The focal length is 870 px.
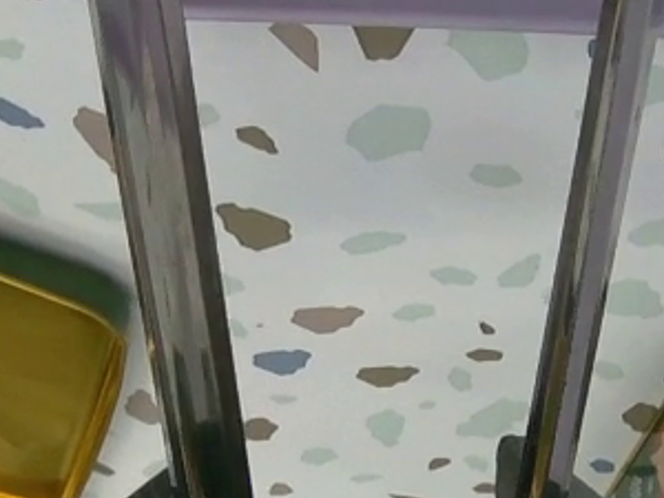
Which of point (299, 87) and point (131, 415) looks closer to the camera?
point (299, 87)

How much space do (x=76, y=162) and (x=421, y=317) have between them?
0.098 meters

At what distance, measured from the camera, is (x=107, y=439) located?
31.3 cm

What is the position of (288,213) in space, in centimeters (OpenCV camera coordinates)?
(-1.1, -0.8, 22.0)

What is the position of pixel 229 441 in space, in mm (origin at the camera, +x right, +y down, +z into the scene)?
(-11, 20, 92)

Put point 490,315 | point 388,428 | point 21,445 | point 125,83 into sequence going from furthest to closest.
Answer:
point 21,445 → point 388,428 → point 490,315 → point 125,83

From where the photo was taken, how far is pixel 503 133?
0.194 meters

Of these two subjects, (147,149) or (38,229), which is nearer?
(147,149)

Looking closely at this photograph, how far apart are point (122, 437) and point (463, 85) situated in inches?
7.47

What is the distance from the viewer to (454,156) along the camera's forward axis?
0.657 ft

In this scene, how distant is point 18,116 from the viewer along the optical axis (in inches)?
8.17

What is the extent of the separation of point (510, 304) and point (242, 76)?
94mm

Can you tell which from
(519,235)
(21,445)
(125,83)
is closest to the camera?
(125,83)

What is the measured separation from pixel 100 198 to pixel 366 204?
0.067 meters

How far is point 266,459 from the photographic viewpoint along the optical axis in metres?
0.309

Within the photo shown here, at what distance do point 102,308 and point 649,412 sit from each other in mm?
166

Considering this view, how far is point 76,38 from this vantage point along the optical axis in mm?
190

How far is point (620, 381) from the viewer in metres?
0.253

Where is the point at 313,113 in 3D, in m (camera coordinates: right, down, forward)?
(-0.004, -0.029, 0.197)

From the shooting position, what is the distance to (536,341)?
0.244 metres

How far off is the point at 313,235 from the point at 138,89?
0.471ft

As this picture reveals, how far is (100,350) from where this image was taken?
26.8 centimetres

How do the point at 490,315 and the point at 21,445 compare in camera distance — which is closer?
the point at 490,315
